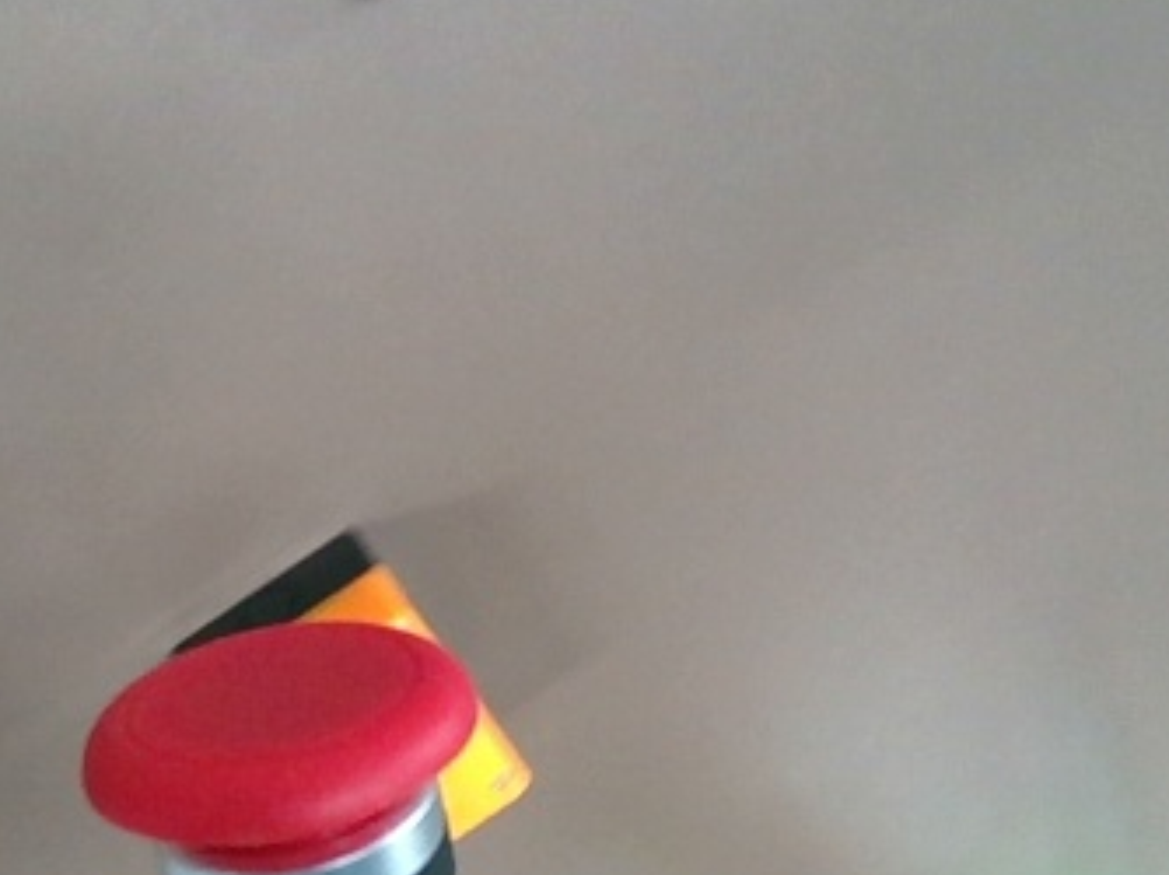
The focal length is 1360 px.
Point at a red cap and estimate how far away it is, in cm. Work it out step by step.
Pixel: (271, 747)
Endpoints: (89, 747), (460, 747)
Size in pixels = 460 - 89 = 371 px
Physical size ≈ 3.7 cm
Distance = focal length * physical size / size in pixels = 1360 * 3.7 / 371 = 13.6 cm
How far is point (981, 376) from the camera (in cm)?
48.5
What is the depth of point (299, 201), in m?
0.387
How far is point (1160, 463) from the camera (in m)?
0.528
